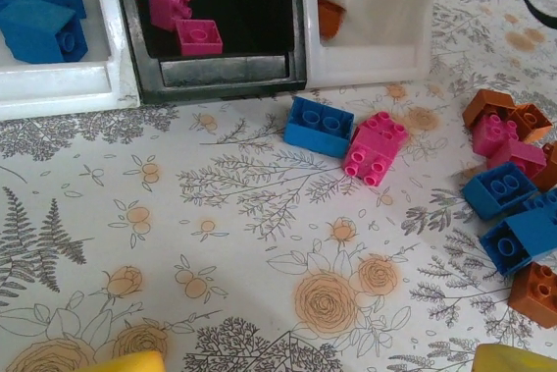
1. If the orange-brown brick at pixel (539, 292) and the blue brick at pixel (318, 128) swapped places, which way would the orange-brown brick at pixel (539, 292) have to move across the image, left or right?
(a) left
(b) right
(a)
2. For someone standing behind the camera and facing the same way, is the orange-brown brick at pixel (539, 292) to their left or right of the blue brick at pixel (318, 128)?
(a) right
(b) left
(a)
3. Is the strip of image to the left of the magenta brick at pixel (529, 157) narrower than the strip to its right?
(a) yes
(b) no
(b)
